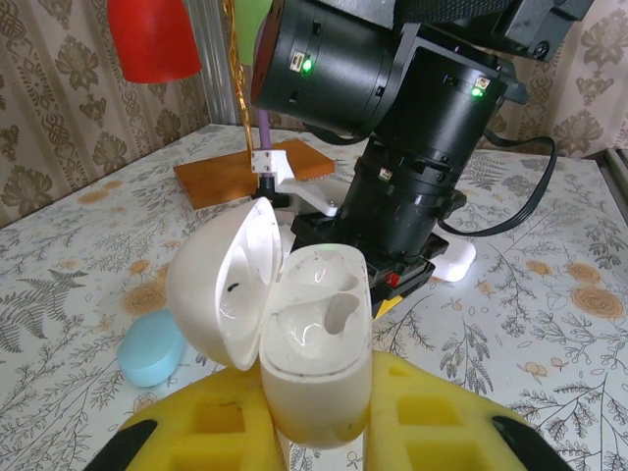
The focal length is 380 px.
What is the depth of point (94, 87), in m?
0.577
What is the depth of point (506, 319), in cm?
31.5
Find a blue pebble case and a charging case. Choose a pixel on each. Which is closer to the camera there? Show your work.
Blue pebble case: at (152, 348), depth ≈ 27.2 cm
Charging case: at (314, 373), depth ≈ 6.1 cm
Comparison: 6.1 < 27.2
Answer: charging case
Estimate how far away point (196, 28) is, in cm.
74.0
